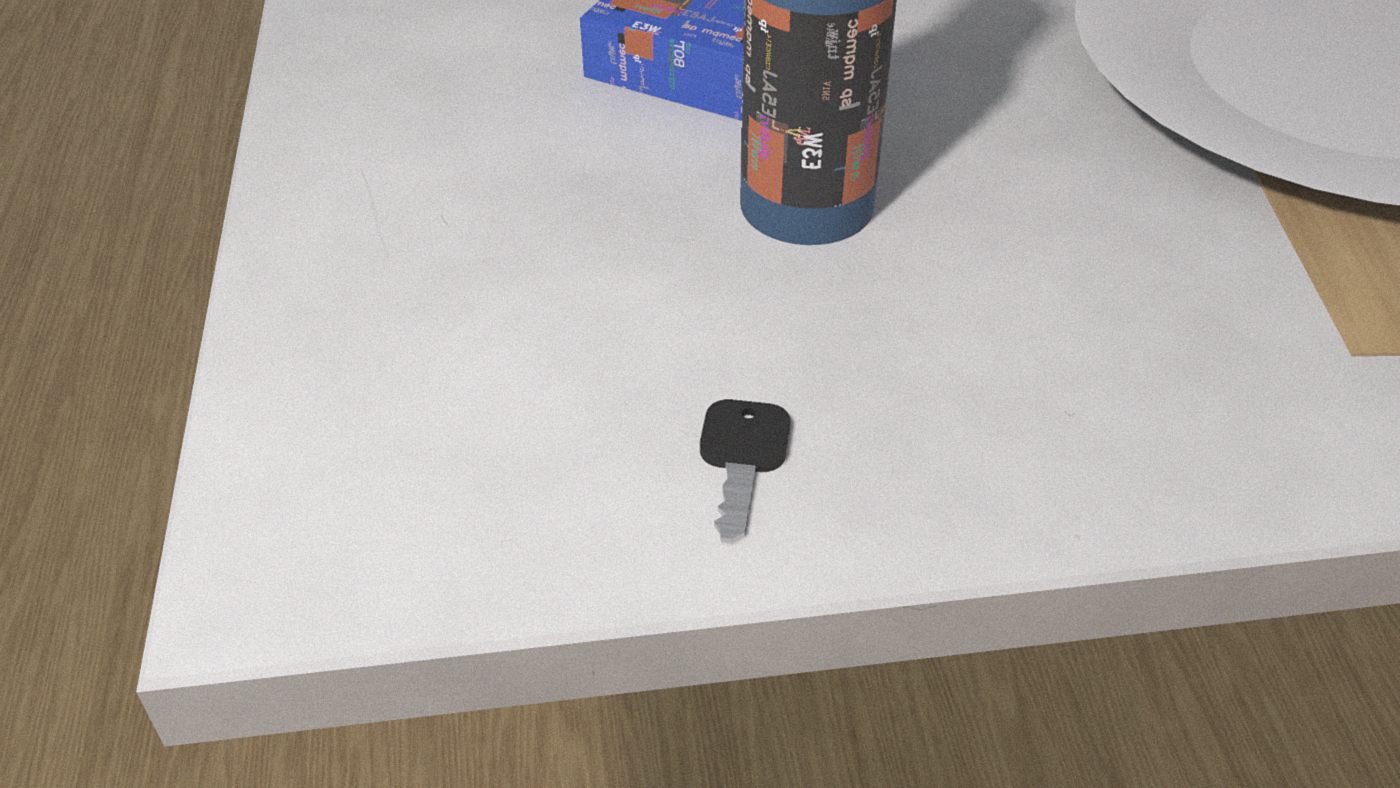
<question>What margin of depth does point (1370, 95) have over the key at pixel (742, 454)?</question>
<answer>0.124 metres</answer>
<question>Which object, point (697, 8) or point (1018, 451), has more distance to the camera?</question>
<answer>point (697, 8)</answer>
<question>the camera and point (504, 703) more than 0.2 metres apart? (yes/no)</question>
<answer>yes</answer>
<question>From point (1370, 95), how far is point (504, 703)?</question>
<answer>0.382 metres</answer>
